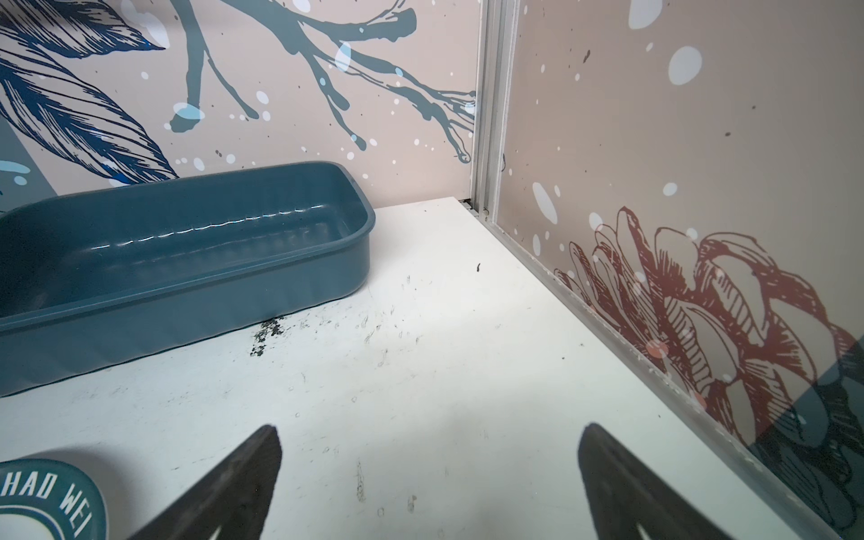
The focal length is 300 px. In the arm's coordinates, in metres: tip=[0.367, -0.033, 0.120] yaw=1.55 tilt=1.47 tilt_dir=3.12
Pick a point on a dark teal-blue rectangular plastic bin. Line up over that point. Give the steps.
Dark teal-blue rectangular plastic bin: pixel (142, 268)
Where the gripper would land: below the image
Gap right in the image ≈ -0.335 m
Gap up in the image ≈ 0.250 m
Image right, in the arm's axes = (cos(yaw), sin(yaw)) = (cos(1.55), sin(1.55)) = (0.021, 1.000)
Image up, in the arm's axes = (-sin(yaw), cos(yaw)) = (-1.000, 0.021)
Move = gap right × image right + gap up × image up = -0.335 × (0.021, 1.000) + 0.250 × (-1.000, 0.021) = (-0.257, -0.330) m
Goal = tip + move = (0.367, -0.033) + (-0.257, -0.330) = (0.110, -0.363) m
Length of the move = √((-0.257)² + (-0.330)²) = 0.418 m
Already lined up (within 0.02 m)? 0.418 ≥ 0.02, so no
